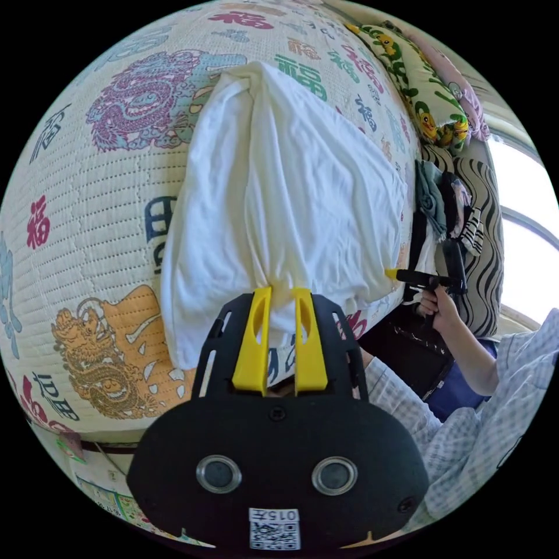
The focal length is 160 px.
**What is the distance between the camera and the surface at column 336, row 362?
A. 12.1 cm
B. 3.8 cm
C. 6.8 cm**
C. 6.8 cm

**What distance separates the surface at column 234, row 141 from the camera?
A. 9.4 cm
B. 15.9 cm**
A. 9.4 cm

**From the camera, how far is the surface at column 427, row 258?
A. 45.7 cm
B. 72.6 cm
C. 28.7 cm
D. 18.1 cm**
A. 45.7 cm

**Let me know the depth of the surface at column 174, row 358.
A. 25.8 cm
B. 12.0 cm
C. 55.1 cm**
B. 12.0 cm

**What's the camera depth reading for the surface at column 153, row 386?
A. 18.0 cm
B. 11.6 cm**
B. 11.6 cm

